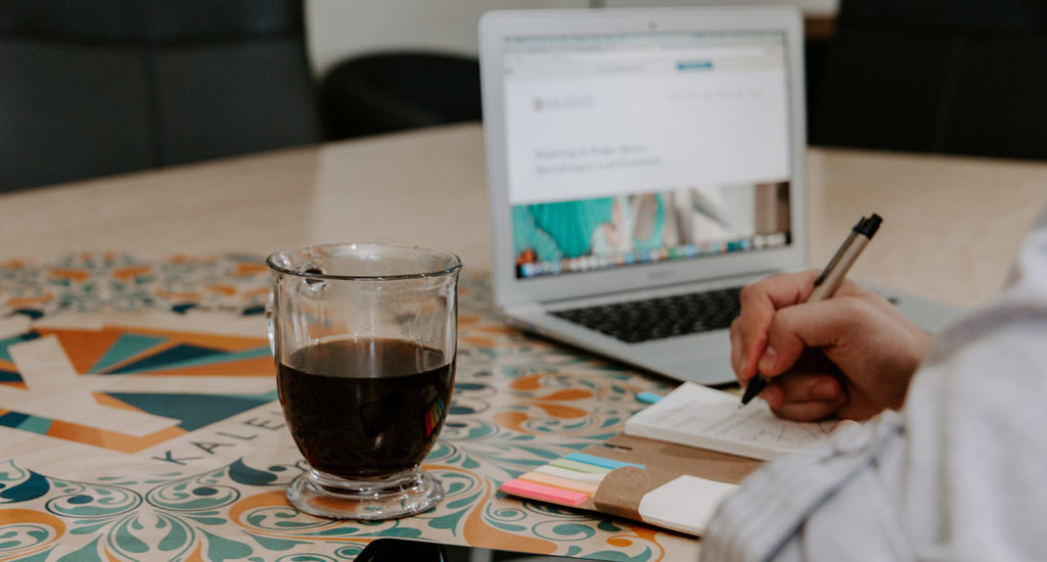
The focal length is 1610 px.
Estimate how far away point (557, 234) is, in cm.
105.1
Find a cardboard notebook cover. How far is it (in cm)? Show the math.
Location: (654, 477)
Edge pixels: (502, 489), (761, 463)
Span in pixels = sqrt((761 - 502)**2 + (489 - 463)**2) = 260 px
Real span ~ 11.9 cm
Distance = focal length * real span / span in pixels = 1610 * 11.9 / 260 = 73.7 cm
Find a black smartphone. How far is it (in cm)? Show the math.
Location: (443, 554)
Edge pixels: (363, 550), (577, 560)
Span in pixels = sqrt((577 - 363)**2 + (560 - 550)**2) = 214 px
Real span ~ 8.7 cm
Distance = focal length * real span / span in pixels = 1610 * 8.7 / 214 = 65.5 cm
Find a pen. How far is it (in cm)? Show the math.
Location: (829, 282)
Edge pixels: (743, 405), (875, 215)
Span in pixels = sqrt((875 - 743)**2 + (405 - 215)**2) = 231 px
Real span ~ 12.0 cm
Distance = focal length * real span / span in pixels = 1610 * 12.0 / 231 = 83.6 cm
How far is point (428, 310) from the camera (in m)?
0.734
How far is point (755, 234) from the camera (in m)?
1.144
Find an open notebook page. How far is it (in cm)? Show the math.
Location: (724, 424)
Edge pixels: (625, 422), (826, 436)
Span in pixels = sqrt((826 - 625)**2 + (436 - 422)**2) = 201 px
Real span ~ 10.2 cm
Distance = focal length * real span / span in pixels = 1610 * 10.2 / 201 = 81.7 cm
